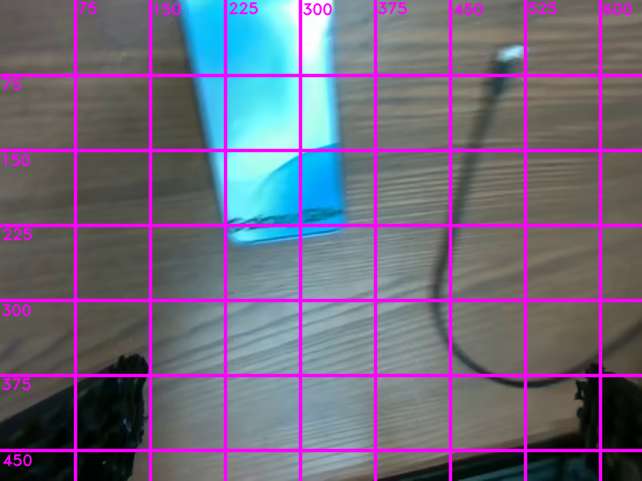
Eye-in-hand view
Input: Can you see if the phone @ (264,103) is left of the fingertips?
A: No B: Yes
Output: B
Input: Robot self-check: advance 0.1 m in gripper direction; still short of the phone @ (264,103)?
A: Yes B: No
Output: A
